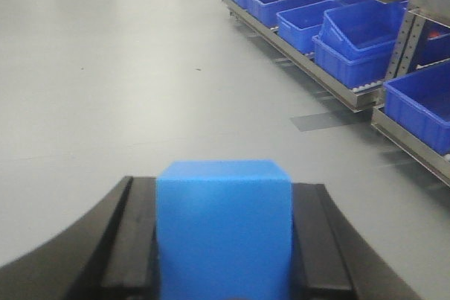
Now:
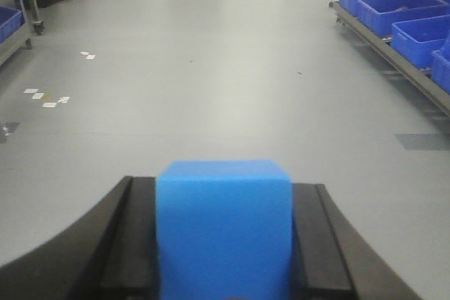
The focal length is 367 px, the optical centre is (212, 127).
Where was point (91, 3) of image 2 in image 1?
out of view
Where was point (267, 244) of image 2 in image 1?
moved
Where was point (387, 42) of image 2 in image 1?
[275, 32]
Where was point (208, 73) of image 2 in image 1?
[105, 79]
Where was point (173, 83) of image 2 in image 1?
[66, 93]
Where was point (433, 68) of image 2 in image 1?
[315, 52]
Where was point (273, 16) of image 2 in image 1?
[168, 14]
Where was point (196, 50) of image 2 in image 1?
[90, 56]
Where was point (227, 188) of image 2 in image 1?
moved
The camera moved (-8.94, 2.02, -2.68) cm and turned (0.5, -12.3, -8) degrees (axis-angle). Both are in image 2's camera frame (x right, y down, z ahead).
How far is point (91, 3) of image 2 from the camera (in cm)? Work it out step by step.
Match in image 1: out of view, so can't triangulate
Depth ≈ 333.8 cm
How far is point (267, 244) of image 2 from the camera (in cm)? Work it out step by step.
Match in image 1: it moved, so can't triangulate
Depth ≈ 9.7 cm
